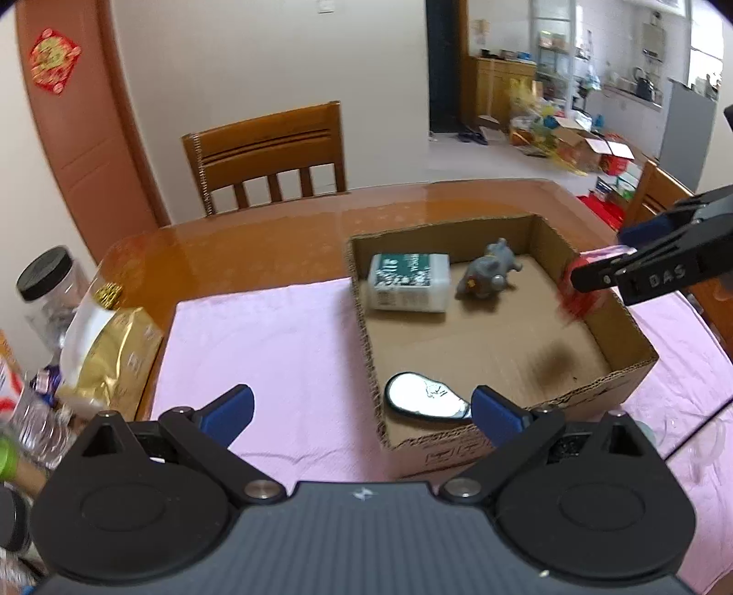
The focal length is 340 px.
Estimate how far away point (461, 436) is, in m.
0.201
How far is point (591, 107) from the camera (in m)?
3.058
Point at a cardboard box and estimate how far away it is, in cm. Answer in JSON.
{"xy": [512, 343], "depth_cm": 31.8}
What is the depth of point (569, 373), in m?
0.282
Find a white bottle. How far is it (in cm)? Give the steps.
Position in the image: (403, 282)
Edges: (368, 282), (450, 282)
Size in the image = 450 - 368 = 82 px
Real size ~ 8.2 cm
Depth = focal length * real size / size in the image = 340 * 8.2 / 82 = 34.0 cm
